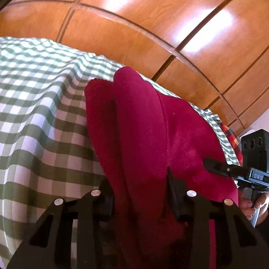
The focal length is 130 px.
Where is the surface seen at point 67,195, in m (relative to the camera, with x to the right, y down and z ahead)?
(-0.063, 0.055, 0.098)

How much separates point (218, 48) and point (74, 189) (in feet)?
2.066

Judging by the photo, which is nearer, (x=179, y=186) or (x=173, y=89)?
(x=179, y=186)

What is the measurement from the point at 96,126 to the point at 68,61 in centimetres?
20.9

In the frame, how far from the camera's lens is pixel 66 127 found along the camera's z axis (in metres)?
0.137

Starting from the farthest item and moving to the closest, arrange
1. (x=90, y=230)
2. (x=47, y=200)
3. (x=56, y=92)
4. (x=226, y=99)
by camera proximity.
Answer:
(x=226, y=99)
(x=56, y=92)
(x=47, y=200)
(x=90, y=230)

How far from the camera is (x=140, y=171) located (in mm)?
96

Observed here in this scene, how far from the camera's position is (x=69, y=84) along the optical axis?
17.2 cm

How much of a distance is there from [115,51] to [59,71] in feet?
0.793

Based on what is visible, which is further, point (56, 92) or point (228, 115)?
point (228, 115)

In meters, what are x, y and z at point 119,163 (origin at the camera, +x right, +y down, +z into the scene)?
(-0.012, 0.024, 0.105)

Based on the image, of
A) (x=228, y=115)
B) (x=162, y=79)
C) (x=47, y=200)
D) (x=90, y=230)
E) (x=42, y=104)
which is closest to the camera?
(x=90, y=230)

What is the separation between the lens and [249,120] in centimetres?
84.1

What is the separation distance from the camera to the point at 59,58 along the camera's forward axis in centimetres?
21.0

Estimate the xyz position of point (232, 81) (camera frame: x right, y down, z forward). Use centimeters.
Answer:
(52.0, -29.6, 49.6)

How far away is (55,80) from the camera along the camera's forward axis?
153 millimetres

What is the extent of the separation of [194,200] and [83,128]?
142 mm

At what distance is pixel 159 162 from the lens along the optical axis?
0.102 metres

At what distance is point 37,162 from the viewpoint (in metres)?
0.091

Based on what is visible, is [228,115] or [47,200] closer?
[47,200]

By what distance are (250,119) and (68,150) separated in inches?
53.21

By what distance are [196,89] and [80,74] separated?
1.707ft

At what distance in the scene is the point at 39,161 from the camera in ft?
0.311
